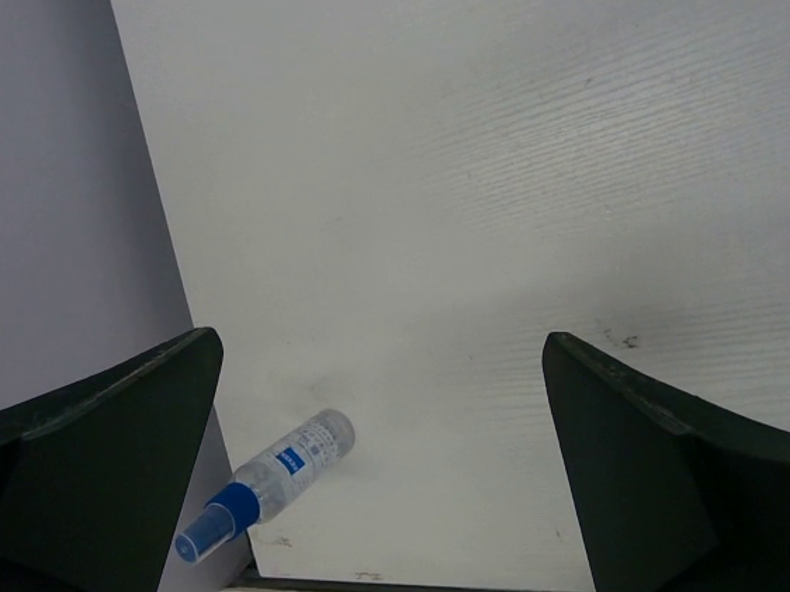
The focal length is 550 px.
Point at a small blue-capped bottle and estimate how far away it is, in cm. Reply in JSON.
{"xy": [272, 480], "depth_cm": 28.2}
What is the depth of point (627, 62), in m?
0.26
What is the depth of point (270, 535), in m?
0.39
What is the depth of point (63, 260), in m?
0.35
